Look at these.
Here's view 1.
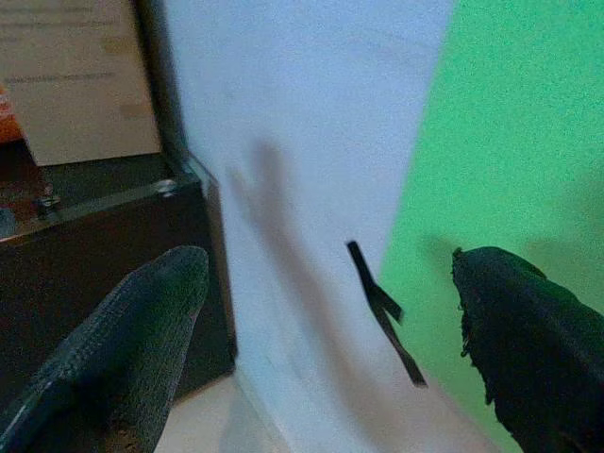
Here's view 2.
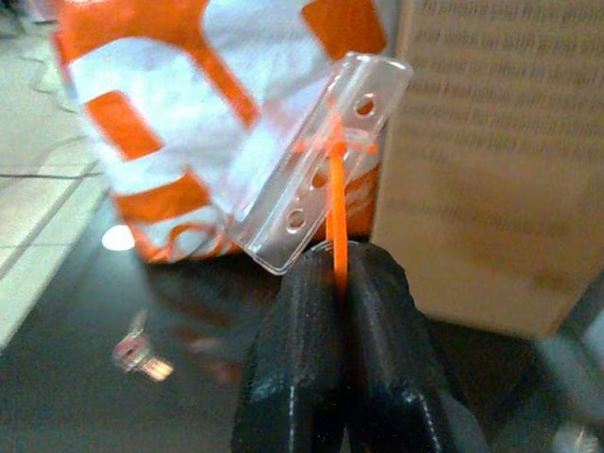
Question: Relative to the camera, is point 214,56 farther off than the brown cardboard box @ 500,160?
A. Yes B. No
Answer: A.

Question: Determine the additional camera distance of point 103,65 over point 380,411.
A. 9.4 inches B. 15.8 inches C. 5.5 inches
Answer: A.

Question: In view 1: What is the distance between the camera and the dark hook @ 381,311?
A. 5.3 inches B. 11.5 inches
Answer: B.

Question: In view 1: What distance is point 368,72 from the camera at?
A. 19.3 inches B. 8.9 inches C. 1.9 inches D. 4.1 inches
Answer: B.

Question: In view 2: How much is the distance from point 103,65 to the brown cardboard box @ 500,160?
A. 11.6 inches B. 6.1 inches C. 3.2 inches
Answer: A.

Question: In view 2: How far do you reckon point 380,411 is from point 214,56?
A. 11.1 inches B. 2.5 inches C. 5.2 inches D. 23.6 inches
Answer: A.

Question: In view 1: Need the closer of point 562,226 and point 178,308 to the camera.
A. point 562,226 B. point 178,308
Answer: B.

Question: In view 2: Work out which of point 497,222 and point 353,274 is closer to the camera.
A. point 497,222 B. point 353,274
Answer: B.

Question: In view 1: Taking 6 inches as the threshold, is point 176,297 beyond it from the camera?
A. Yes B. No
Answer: B.

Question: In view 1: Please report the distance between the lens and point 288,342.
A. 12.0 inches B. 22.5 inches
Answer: B.

